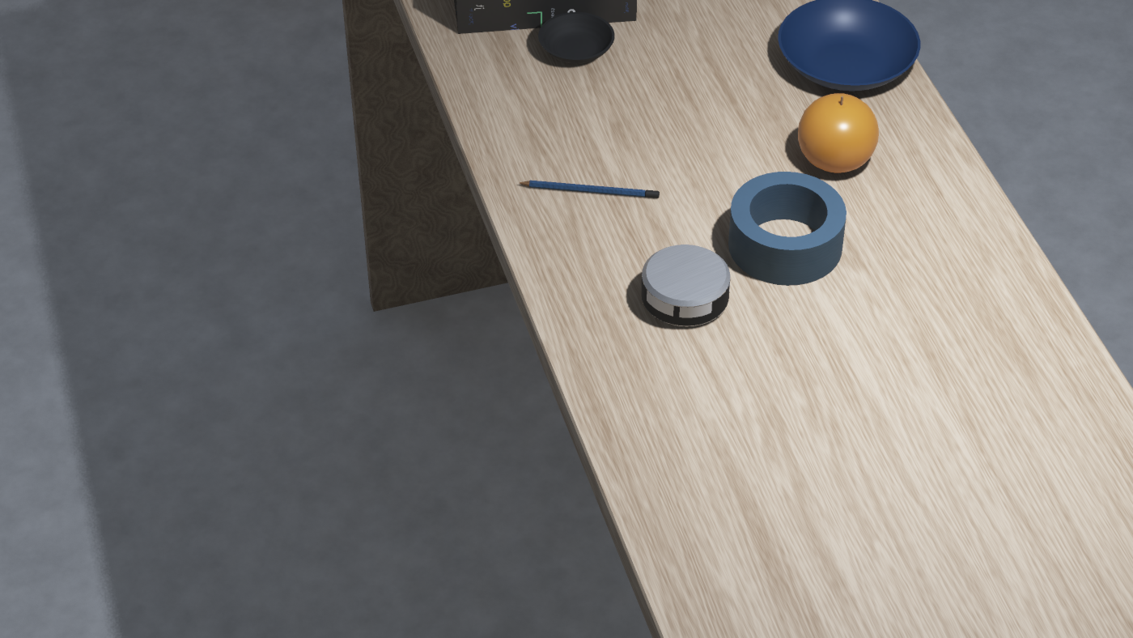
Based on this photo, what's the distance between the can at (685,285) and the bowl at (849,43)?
Approx. 0.45 metres.

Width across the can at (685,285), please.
Approx. 0.08 metres.

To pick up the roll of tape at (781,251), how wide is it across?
Approx. 0.11 metres.

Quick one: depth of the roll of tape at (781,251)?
Approx. 2.14 metres.

